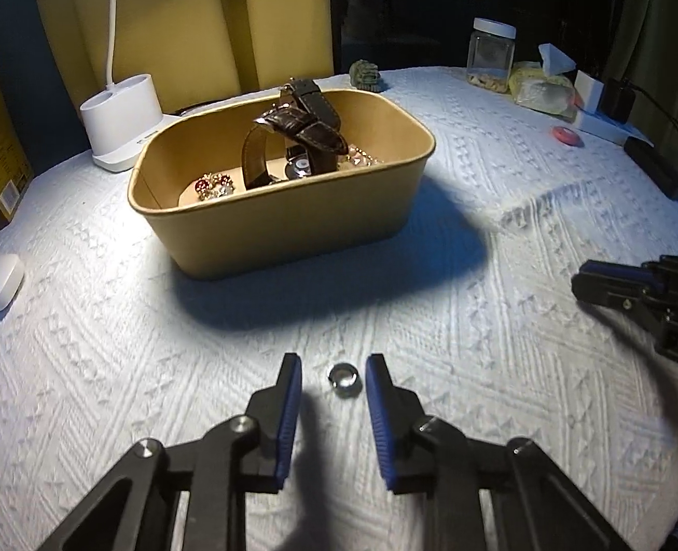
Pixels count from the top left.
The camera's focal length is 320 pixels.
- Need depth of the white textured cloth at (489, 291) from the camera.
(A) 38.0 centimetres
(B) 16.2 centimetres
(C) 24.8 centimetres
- (B)
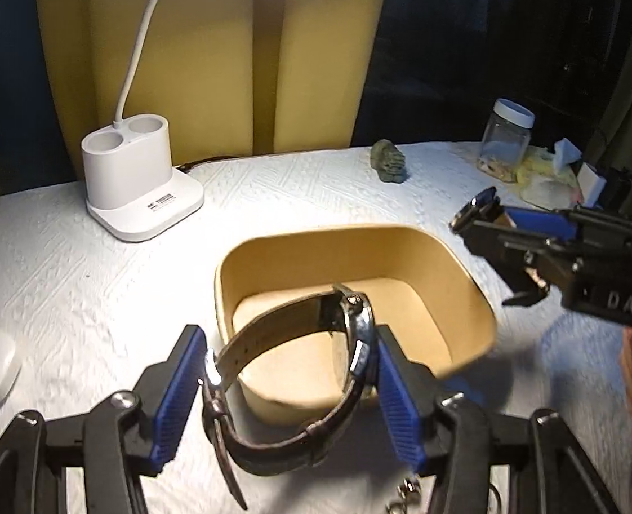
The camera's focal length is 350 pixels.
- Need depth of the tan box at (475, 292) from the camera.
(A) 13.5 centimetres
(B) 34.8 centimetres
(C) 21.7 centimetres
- (C)
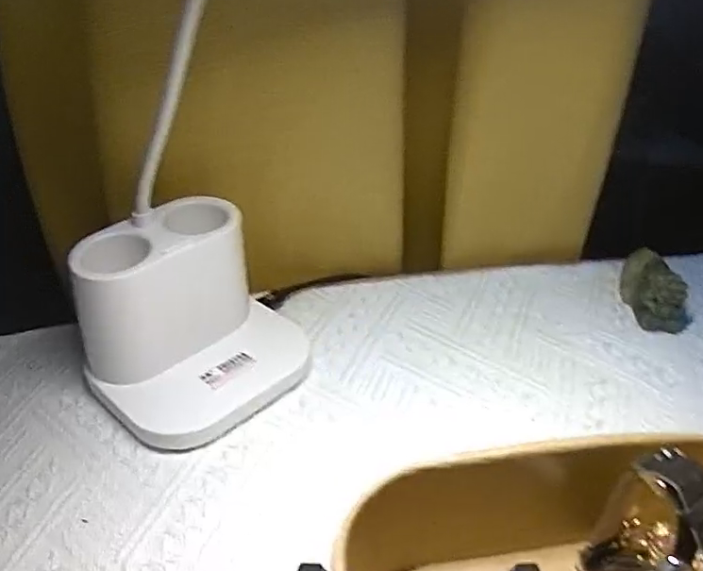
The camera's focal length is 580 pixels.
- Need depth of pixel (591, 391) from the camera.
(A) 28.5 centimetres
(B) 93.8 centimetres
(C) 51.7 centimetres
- (A)
